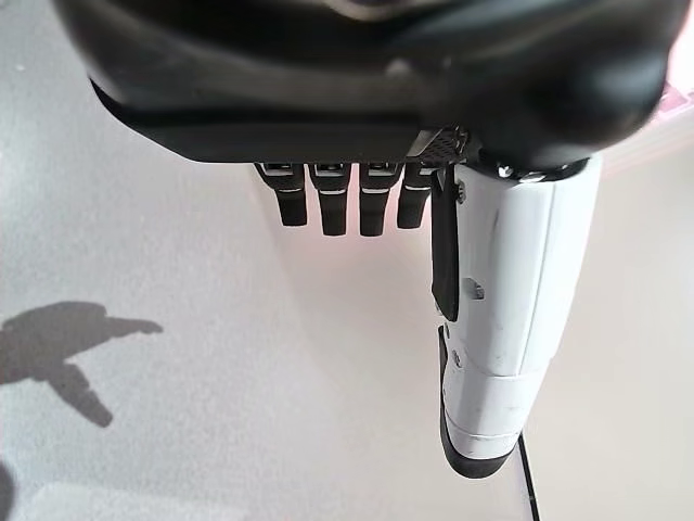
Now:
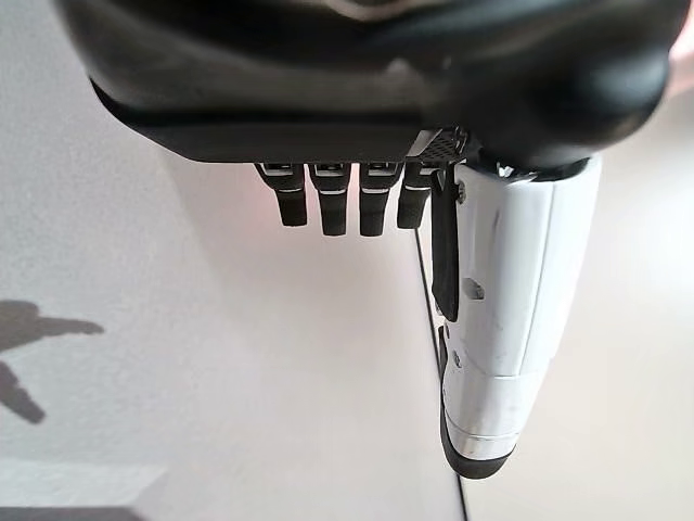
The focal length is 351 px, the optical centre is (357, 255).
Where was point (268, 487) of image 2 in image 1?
out of view
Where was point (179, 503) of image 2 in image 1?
out of view
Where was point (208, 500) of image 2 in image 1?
out of view
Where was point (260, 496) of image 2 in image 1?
out of view
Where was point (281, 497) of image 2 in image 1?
out of view
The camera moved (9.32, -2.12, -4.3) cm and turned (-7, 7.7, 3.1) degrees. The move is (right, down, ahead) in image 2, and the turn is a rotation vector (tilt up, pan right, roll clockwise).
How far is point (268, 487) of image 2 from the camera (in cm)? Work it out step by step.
In image 1: out of view, so can't triangulate
Depth ~ 79.3 cm
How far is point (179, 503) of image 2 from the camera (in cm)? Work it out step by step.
In image 1: out of view, so can't triangulate
Depth ~ 62.9 cm
